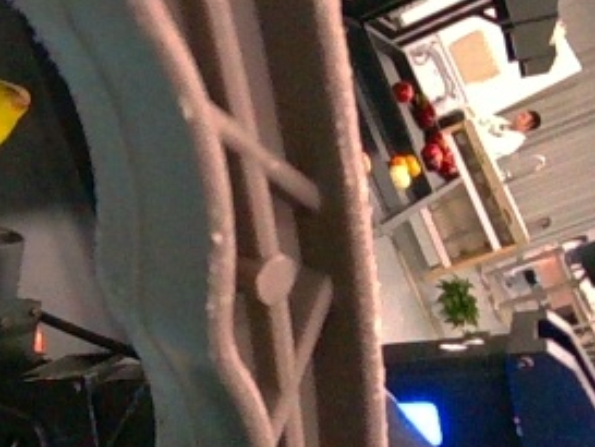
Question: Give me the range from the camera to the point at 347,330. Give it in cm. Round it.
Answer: ~7 centimetres

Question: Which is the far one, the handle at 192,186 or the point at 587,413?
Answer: the point at 587,413

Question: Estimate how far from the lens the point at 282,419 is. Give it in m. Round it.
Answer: ~0.06 metres

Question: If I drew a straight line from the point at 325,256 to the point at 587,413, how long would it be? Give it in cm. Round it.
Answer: ~26 centimetres

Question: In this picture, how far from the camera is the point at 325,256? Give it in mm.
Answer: ~66 millimetres

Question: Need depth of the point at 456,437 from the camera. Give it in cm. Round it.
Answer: ~31 centimetres

